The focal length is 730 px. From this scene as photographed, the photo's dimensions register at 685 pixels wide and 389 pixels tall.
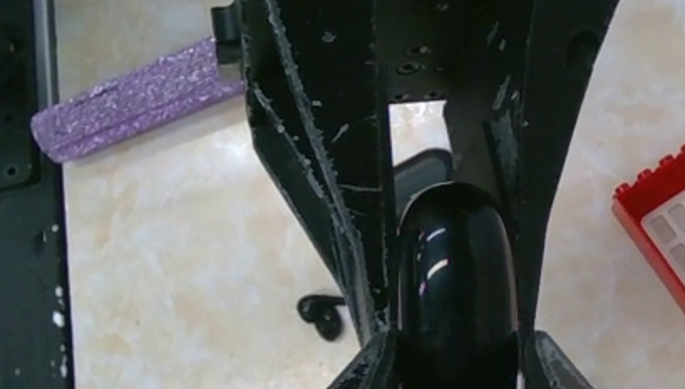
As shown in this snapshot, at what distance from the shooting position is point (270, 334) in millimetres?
482

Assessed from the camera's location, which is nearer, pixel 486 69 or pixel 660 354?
pixel 486 69

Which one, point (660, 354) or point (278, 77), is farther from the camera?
point (660, 354)

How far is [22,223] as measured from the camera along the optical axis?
55.0 centimetres

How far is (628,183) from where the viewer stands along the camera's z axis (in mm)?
441

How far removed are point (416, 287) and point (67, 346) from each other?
43.9 centimetres

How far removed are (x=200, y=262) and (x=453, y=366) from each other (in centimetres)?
39.7

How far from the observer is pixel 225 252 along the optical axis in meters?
0.505

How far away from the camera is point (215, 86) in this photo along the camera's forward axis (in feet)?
1.660

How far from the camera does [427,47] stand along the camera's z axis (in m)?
0.178

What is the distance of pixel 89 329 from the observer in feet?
1.699

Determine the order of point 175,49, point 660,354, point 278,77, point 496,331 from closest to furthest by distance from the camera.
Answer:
1. point 496,331
2. point 278,77
3. point 660,354
4. point 175,49

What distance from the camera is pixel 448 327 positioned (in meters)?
0.129

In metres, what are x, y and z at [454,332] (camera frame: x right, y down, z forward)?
(0.020, 0.025, 0.128)

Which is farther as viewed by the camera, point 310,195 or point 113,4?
point 113,4

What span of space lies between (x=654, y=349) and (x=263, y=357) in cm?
24.7

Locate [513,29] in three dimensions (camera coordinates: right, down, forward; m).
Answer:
(0.035, -0.034, 0.146)

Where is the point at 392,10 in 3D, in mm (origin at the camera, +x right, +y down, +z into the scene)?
(12, -41, 167)

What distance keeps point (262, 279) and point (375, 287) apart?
0.347m

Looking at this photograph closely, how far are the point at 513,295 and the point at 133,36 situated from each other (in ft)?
1.598

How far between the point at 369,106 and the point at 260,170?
37.7 centimetres

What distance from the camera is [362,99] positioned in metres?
0.141

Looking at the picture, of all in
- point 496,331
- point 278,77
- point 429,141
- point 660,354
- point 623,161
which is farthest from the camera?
point 429,141
